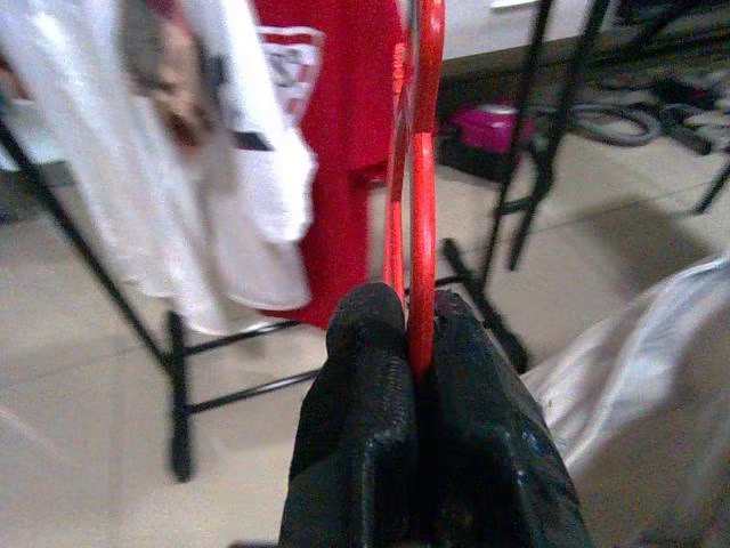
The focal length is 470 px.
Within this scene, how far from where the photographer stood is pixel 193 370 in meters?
0.890

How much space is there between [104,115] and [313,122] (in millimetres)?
209

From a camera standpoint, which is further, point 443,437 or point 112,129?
point 112,129

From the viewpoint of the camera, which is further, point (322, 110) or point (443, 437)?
point (322, 110)

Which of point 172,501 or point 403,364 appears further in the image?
point 172,501

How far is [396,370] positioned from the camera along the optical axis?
0.065 meters

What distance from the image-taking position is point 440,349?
0.068 meters

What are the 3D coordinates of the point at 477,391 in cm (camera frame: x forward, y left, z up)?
(6.1, -1.5, -1.5)

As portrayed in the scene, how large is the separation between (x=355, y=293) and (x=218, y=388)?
2.781 feet

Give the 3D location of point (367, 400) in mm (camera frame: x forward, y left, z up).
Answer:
(61, 0, -16)

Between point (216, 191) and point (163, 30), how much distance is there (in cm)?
17.2

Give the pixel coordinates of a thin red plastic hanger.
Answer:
(414, 172)

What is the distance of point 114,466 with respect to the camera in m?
0.775

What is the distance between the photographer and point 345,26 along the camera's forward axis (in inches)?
17.30

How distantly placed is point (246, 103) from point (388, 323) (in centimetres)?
39.7

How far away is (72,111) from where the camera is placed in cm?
45.8

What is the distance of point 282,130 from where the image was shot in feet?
1.494

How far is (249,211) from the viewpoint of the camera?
500mm
